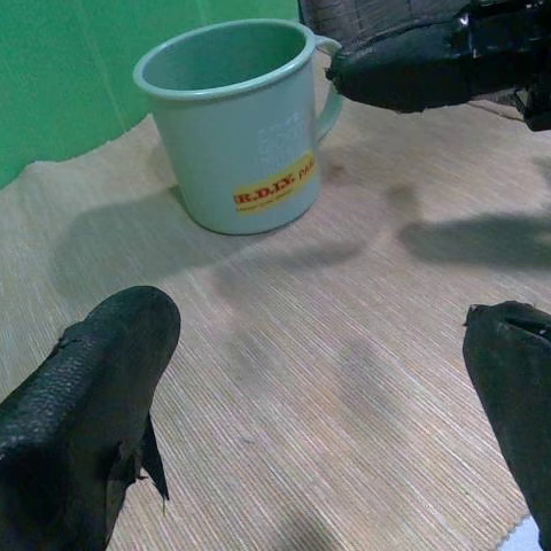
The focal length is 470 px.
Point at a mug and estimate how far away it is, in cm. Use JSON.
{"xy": [237, 121], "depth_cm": 19.5}
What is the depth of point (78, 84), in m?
0.304
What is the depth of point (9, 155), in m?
0.302
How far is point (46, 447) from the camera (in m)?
0.058
